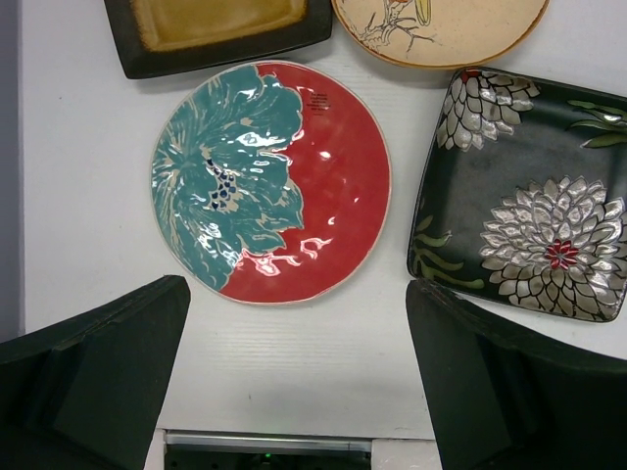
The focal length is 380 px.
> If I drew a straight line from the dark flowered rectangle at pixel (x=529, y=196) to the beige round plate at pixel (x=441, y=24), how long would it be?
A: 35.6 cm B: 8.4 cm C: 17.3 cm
C
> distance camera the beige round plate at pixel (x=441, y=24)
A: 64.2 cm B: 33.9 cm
B
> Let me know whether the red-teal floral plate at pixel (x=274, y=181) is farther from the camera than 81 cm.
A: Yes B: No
B
